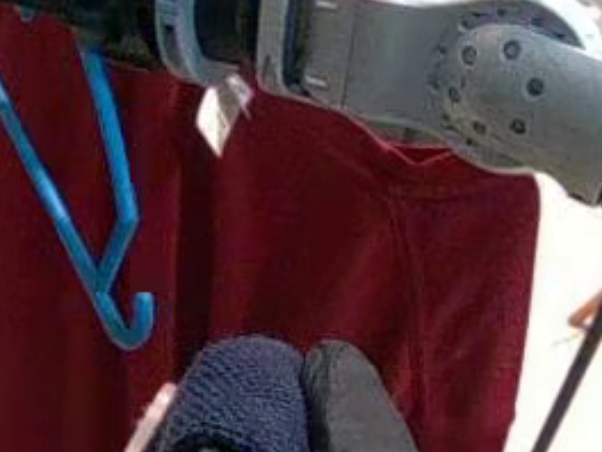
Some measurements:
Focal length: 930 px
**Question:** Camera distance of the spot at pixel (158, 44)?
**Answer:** 30.5 centimetres

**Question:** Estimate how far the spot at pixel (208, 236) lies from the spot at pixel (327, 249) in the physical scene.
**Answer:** 6.3 centimetres

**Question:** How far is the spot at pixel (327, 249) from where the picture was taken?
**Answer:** 42.9 centimetres

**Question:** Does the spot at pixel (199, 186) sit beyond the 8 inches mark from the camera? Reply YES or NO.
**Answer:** YES

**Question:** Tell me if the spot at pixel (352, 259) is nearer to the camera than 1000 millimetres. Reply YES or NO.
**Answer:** YES

